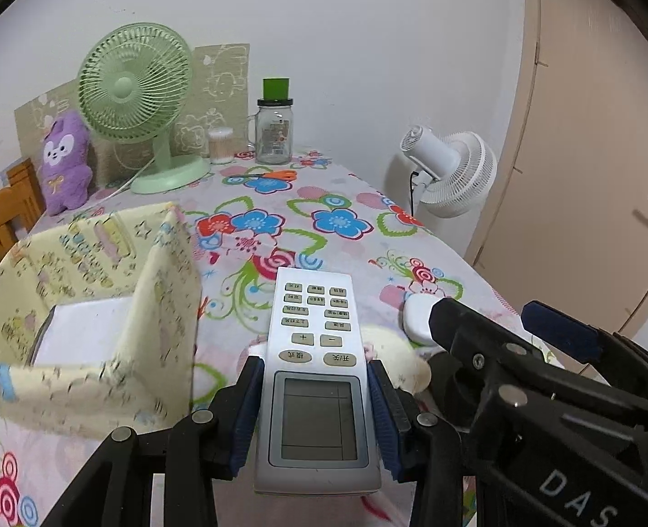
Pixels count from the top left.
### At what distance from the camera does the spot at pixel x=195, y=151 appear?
582 mm.

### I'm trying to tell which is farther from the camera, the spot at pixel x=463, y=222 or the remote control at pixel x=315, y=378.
The spot at pixel x=463, y=222.

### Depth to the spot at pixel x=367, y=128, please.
742 mm.

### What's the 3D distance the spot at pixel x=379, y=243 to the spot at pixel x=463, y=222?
1052 mm.

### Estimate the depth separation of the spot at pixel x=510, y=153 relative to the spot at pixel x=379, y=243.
596 mm.

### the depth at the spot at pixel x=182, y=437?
59 mm.

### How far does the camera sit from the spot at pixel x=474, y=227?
1242 mm.

